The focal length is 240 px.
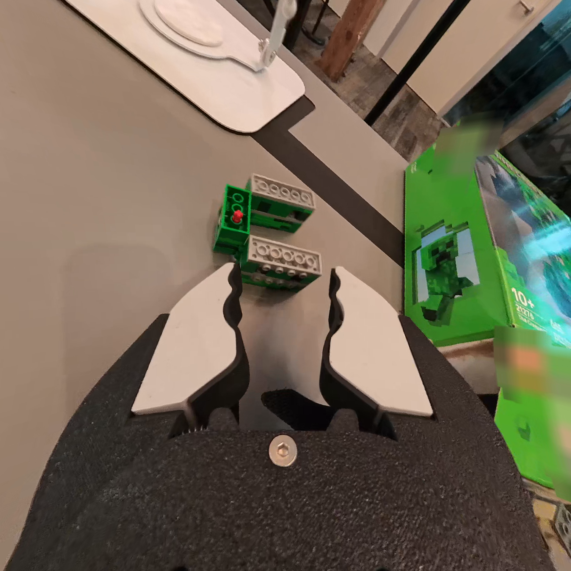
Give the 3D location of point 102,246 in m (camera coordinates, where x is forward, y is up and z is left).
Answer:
(0.132, 0.022, 0.101)

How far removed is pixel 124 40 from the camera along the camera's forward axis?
19.0cm

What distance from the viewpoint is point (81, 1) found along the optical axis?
186 mm

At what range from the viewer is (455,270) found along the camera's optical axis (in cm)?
18.6

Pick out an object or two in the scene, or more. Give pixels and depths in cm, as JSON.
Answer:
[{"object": "worktop", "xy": [92, 185], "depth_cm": 14.2}, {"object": "small brick assembly", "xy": [281, 257], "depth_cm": 14.2}]

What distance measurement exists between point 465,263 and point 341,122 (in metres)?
0.235

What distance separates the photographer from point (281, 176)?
21.8 centimetres

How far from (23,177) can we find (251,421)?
0.179 metres

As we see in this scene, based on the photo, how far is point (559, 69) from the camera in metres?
2.273

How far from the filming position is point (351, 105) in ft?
6.260

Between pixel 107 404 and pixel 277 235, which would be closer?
pixel 107 404

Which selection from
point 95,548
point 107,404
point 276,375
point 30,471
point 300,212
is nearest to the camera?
point 95,548

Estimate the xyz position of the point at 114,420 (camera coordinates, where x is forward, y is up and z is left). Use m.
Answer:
(0.058, -0.033, 0.041)

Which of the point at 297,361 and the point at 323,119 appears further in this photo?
the point at 323,119

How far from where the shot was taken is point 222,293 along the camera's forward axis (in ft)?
0.331

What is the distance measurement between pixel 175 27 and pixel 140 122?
11.9 cm

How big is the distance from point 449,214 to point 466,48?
3552 mm

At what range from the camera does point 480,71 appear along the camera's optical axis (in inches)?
95.07
